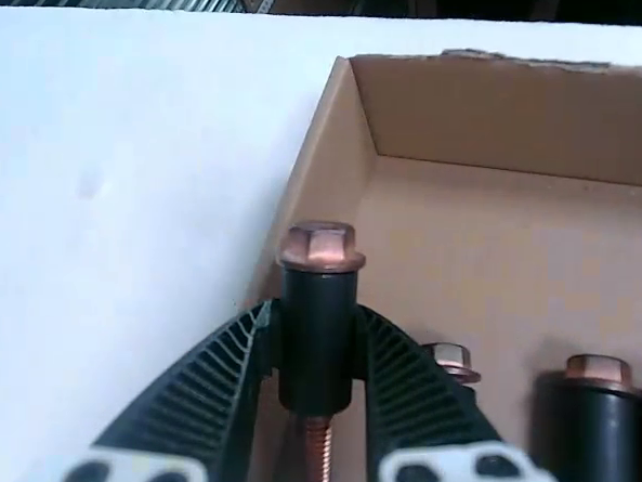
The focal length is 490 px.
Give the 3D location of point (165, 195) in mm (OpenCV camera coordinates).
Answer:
(-73, -21, 230)

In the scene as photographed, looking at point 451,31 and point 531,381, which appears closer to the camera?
point 531,381

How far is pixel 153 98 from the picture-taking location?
0.266 metres

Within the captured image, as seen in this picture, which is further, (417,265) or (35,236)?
(35,236)

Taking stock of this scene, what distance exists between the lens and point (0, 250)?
238 mm

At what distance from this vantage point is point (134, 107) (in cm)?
26.6

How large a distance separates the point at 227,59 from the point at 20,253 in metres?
0.142

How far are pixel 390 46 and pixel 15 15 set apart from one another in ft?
0.904

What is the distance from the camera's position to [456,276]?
17.3 cm

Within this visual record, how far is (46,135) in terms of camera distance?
0.272 m

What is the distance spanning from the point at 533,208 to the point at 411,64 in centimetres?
7.0

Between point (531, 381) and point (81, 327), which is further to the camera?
point (81, 327)

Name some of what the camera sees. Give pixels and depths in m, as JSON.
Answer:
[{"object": "copper bolt", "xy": [321, 248], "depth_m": 0.122}, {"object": "black sleeve", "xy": [317, 361], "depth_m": 0.123}, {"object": "cardboard box", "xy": [518, 117], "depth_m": 0.157}]

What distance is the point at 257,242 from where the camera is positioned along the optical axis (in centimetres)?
20.4

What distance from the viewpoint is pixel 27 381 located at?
0.198 meters

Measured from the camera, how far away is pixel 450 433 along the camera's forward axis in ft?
0.279

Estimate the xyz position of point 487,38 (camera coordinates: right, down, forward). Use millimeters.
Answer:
(78, -94, 227)

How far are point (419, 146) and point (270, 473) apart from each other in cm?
12.6
